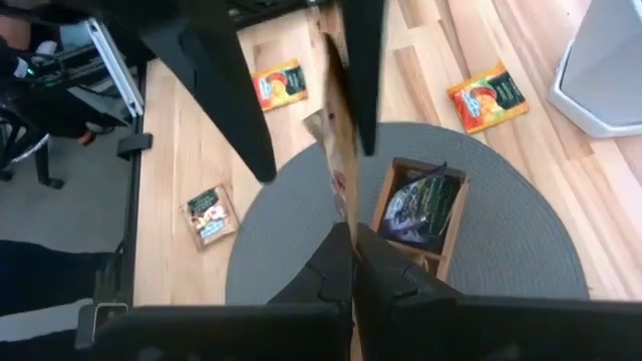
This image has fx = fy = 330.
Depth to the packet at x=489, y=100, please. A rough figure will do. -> 0.38 m.
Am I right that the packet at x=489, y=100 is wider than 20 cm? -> No.
